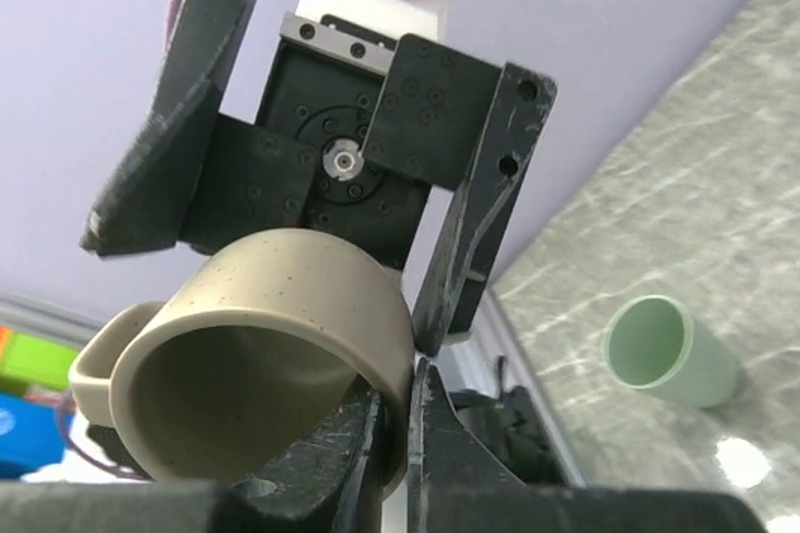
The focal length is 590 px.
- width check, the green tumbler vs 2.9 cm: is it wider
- yep
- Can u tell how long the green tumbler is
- It comes to about 11.9 cm.
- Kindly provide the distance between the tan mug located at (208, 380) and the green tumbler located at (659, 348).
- approx 44.4 cm
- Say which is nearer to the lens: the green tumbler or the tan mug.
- The tan mug is closest.
